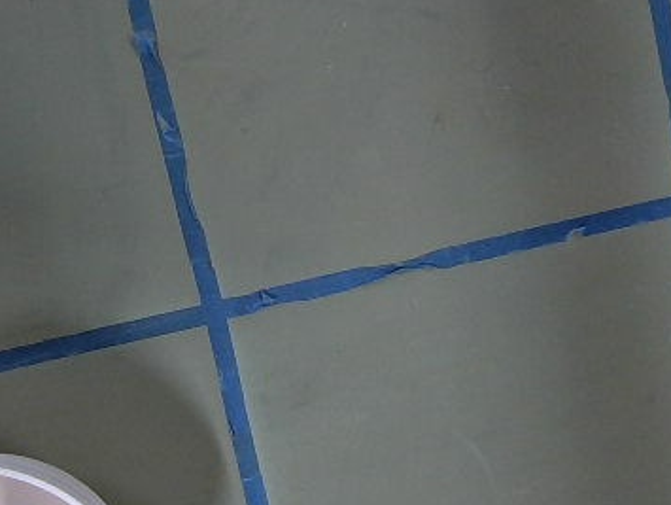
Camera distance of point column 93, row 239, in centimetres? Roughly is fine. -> 40
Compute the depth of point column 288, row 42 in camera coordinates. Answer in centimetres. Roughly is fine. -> 40
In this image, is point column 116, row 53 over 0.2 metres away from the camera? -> Yes.
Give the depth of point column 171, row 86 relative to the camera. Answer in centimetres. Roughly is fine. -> 40
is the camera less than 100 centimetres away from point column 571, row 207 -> Yes.
